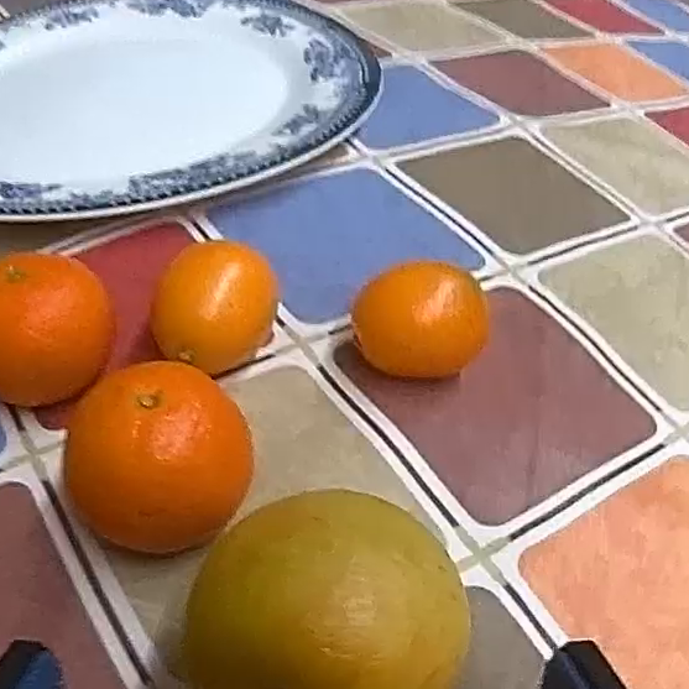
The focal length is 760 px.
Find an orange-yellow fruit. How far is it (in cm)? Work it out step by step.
Location: (218, 288)
Edge pixels: (156, 292), (273, 321)
Size in pixels = √((273 − 156)² + (321 − 292)²) = 121 px
True size ≈ 3.0 cm
Depth = focal length × true size ÷ size in pixels = 760 × 3.0 ÷ 121 = 18.8 cm
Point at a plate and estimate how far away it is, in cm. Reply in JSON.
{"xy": [142, 99], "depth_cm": 28.9}
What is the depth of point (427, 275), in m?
0.187
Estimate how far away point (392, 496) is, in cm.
17.7
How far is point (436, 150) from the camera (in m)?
0.278
